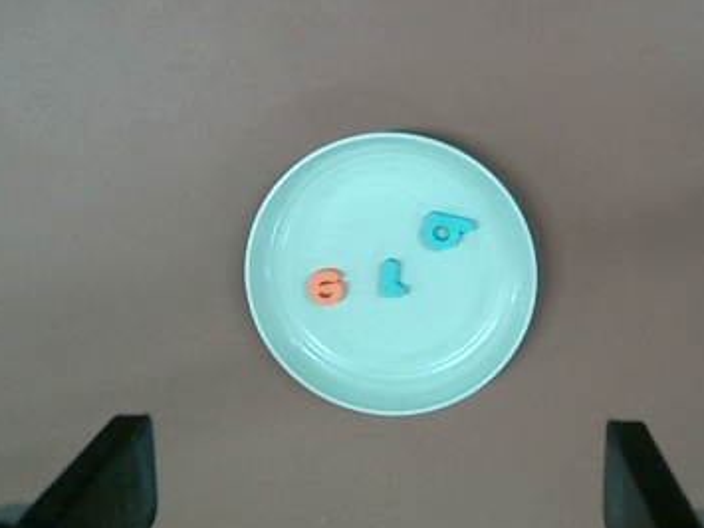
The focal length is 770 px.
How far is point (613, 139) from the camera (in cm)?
52.2
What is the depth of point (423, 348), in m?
0.547
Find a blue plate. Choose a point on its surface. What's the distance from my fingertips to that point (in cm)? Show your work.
Where the fingertips would meet: pixel (386, 437), depth ≈ 16.4 cm
Blue plate: pixel (389, 274), depth ≈ 53.7 cm
Ahead = object depth − fingertip depth = 53.7 − 16.4 = 37.3 cm
Right of the fingertips ≈ -2.2 cm
Down from the fingertips ≈ 2.2 cm
Distance = √(ahead² + right² + down²) = √(37.3² + (-2.2)² + 2.2²) = 37.4 cm
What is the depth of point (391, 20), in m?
0.518
